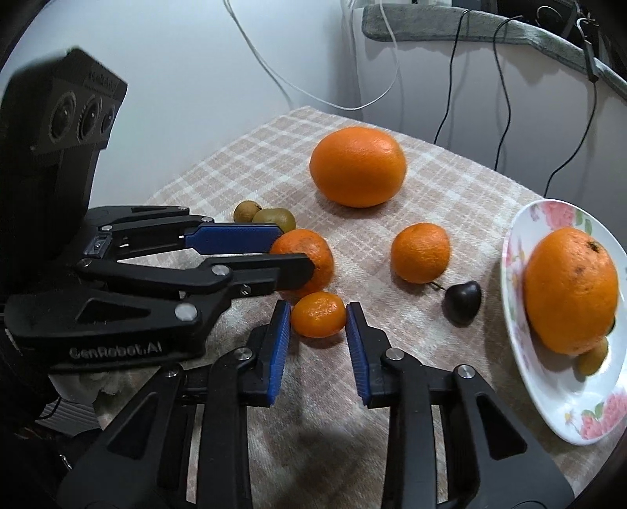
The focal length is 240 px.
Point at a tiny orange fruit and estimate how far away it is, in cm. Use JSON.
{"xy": [318, 315], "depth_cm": 11.5}
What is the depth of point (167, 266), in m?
0.189
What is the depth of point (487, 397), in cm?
5.0
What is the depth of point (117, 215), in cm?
11.2
